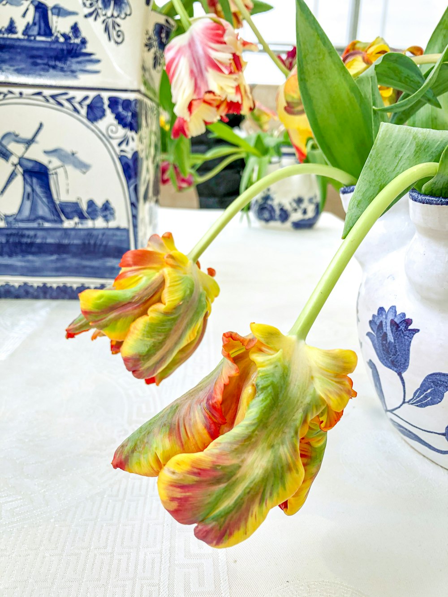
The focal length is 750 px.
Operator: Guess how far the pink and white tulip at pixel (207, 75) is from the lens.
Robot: It's roughly 43.3 centimetres from the lens.
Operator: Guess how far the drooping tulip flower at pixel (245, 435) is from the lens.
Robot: It's roughly 26.3 centimetres from the lens.
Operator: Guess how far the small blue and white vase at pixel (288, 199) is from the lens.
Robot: It's roughly 102.4 centimetres from the lens.
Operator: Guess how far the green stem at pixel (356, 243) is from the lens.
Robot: It's roughly 28.6 centimetres from the lens.
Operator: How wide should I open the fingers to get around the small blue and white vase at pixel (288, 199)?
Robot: About 8.5 centimetres across.
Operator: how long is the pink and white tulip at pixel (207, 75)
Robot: I'd guess 7.1 centimetres.
